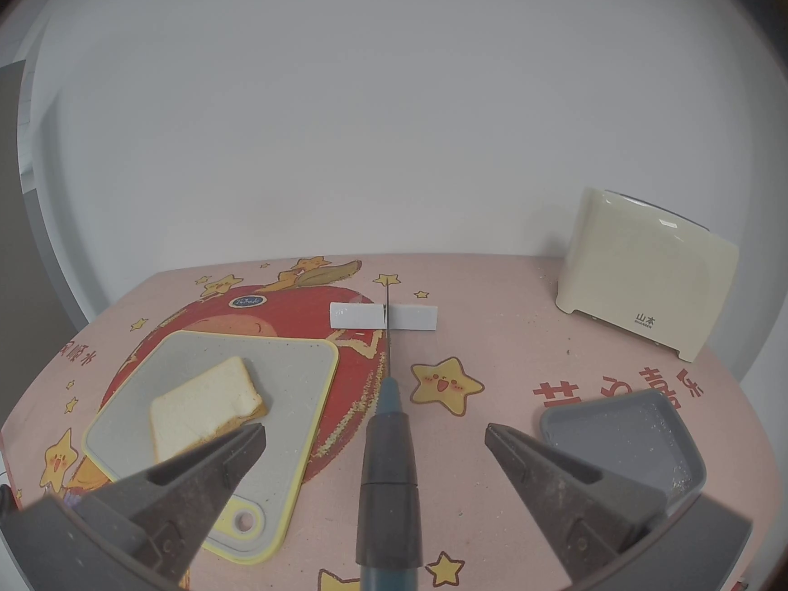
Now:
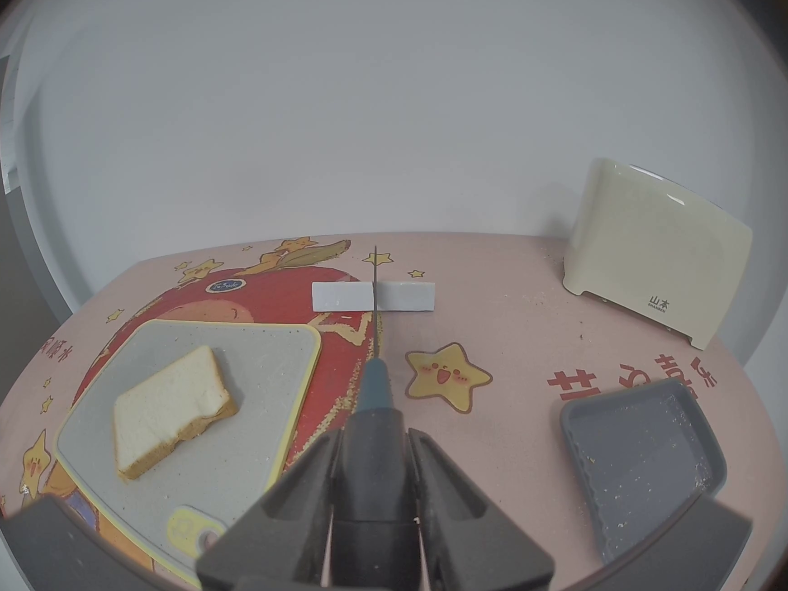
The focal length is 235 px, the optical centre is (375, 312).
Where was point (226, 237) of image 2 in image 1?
[245, 254]
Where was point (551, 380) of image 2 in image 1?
[536, 390]
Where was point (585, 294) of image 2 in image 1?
[575, 313]
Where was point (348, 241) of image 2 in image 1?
[359, 262]
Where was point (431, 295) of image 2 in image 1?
[434, 316]
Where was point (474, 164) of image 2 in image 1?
[475, 190]
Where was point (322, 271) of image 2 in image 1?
[337, 290]
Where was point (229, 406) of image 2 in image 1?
[261, 408]
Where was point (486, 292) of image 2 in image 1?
[484, 311]
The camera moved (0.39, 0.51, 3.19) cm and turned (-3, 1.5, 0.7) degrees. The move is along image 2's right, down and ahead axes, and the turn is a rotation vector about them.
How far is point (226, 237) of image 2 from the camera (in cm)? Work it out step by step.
Same point in image 1: (245, 254)
Lens distortion: too large to triangulate
Depth ≈ 39.4 cm
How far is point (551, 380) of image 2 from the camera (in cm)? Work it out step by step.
Same point in image 1: (536, 390)
Lens distortion: too large to triangulate
Depth ≈ 13.9 cm
